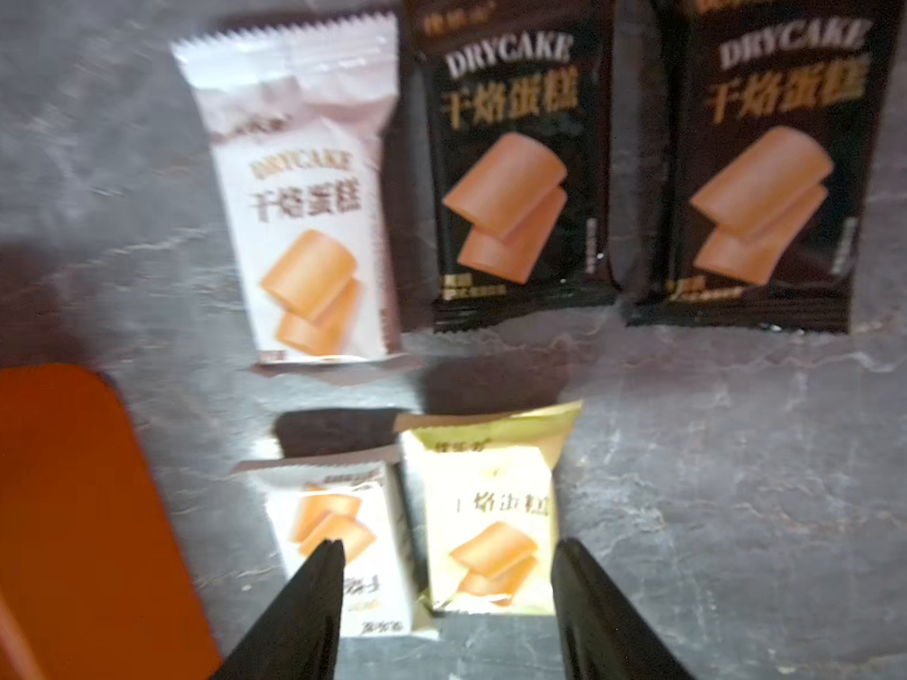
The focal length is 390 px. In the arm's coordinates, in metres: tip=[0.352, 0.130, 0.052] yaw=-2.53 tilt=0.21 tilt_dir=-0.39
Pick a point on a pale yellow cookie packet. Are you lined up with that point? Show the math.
Pale yellow cookie packet: at (487, 514)
Spot straight below the gripper: (456, 487)
Error right in the picture ≈ 0.009 m
Error up in the picture ≈ -0.009 m
Picture right, in the arm's axes = (cos(yaw), sin(yaw)) = (cos(-2.53), sin(-2.53)) = (-0.819, -0.574)
Picture up, in the arm's axes = (-sin(yaw), cos(yaw)) = (0.574, -0.819)
Move = error right × picture right + error up × picture up = 0.009 × (-0.819, -0.574) + (-0.009) × (0.574, -0.819) = (-0.013, 0.002) m
Goal = tip + move = (0.352, 0.130) + (-0.013, 0.002) = (0.339, 0.132) m
Length of the move = √((-0.013)² + 0.002²) = 0.013 m
Lined up (within 0.02 m)? 0.013 < 0.02, so yes
